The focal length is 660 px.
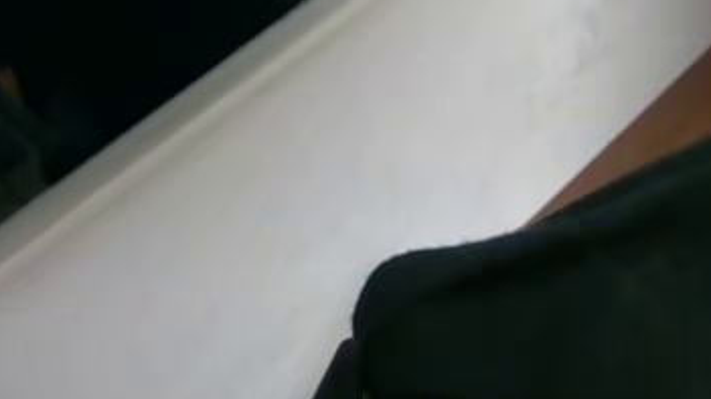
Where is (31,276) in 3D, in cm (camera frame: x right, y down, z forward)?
(-26.6, 6.2, 56.1)

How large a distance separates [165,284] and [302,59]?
0.799 feet

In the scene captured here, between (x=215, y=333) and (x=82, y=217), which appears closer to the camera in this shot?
(x=82, y=217)

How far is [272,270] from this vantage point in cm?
67.5

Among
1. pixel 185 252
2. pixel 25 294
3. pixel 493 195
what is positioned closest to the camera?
pixel 25 294

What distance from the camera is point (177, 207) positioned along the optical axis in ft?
1.973

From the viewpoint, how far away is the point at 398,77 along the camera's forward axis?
2.201 feet

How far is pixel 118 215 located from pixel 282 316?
20.8 centimetres

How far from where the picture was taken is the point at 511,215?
820 mm

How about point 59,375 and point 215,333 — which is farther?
point 215,333

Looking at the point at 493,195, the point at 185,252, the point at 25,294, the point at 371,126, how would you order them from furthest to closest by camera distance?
1. the point at 493,195
2. the point at 371,126
3. the point at 185,252
4. the point at 25,294

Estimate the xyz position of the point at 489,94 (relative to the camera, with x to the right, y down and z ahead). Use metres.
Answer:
(0.153, -0.121, 0.739)

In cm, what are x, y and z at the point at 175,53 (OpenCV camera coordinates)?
(-33.2, -27.1, 121.3)

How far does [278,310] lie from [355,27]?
29.9cm

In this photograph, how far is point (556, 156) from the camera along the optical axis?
0.825m

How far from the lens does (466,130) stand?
2.427 ft

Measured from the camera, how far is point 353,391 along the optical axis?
0.077 m

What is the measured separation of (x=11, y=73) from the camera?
1112 millimetres

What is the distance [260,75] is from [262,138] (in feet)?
0.193

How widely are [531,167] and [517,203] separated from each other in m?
0.049

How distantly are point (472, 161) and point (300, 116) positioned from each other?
0.231 meters

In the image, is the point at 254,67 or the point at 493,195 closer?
the point at 254,67

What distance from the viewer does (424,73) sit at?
0.685 meters
